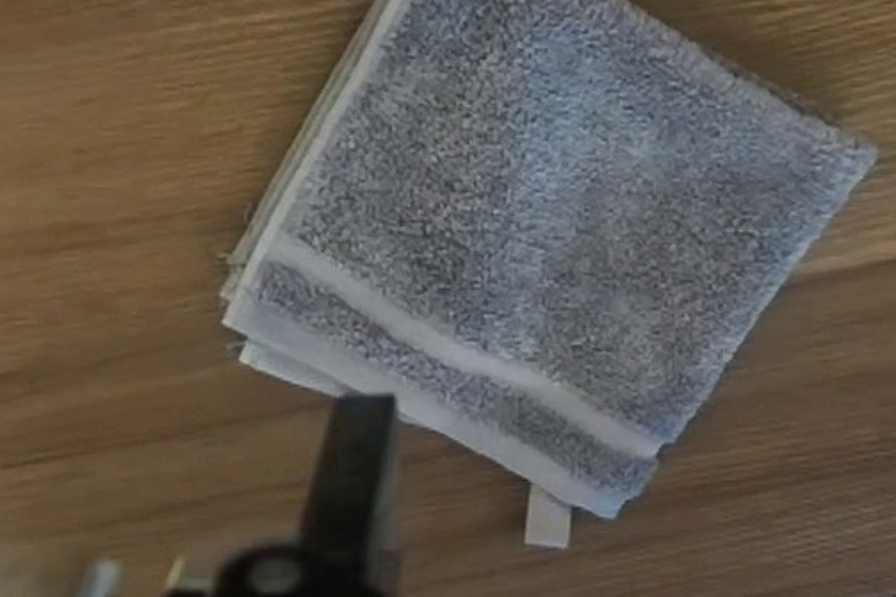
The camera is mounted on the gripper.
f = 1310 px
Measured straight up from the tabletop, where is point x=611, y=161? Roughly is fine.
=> 1 inch.
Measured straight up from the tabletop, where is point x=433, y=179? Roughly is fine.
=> 1 inch.
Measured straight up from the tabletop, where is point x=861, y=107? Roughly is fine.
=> 0 inches.
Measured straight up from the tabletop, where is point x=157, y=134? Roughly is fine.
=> 0 inches.
